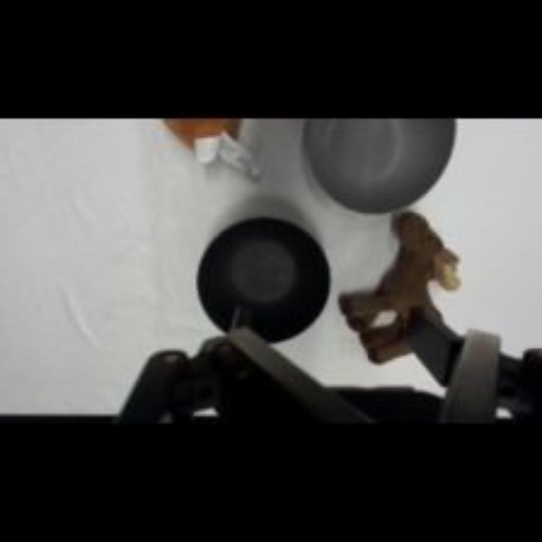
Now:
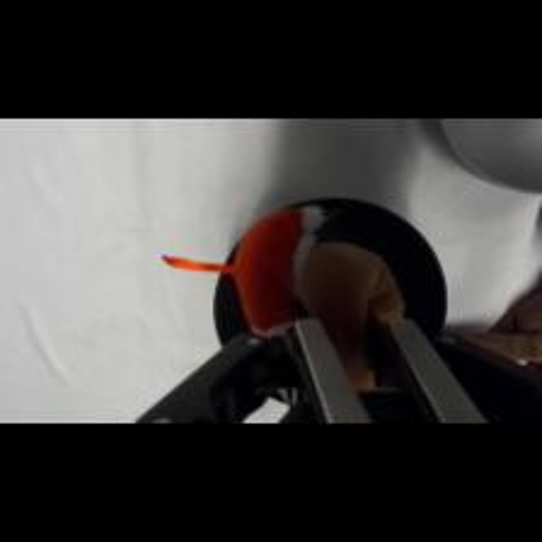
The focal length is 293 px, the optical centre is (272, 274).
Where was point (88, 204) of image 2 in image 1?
[112, 220]
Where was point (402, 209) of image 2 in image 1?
[312, 222]
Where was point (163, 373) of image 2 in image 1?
[161, 334]
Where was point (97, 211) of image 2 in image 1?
[118, 225]
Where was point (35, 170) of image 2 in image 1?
[77, 199]
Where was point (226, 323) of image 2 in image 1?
[204, 292]
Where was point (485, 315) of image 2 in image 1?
[368, 287]
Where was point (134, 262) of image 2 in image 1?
[142, 258]
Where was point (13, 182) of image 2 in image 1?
[62, 206]
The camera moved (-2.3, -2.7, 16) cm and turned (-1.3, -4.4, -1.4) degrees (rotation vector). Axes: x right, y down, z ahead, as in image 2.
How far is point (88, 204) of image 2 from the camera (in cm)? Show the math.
In image 1: (112, 220)
Lens distortion: small
Without the rotation = (112, 220) rotated by (1.3, 4.4, 1.4) degrees = (141, 212)
Disparity in x = 141 − 88 = 53 px
Pixels from centre = 141 − 272 = -131 px
Depth = (focal length × move right − pixels from centre × move ahead) / disparity = (293 × (-2.3) − (-131) × 16) / 53 = (-673.9 − (-2096)) / 53 = 1422.1 / 53 = 26.8 cm
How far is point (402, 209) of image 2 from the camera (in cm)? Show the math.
In image 1: (312, 222)
Lens distortion: small
Without the rotation = (312, 222) rotated by (1.3, 4.4, 1.4) degrees = (337, 216)
Disparity in x = 337 − 402 = -65 px
Pixels from centre = 337 − 272 = 65 px
Depth = (focal length × move right − pixels from centre × move ahead) / disparity = (293 × (-2.3) − 65 × 16) / (-65) = (-673.9 − 1040) / (-65) = -1713.9 / (-65) = 26.4 cm
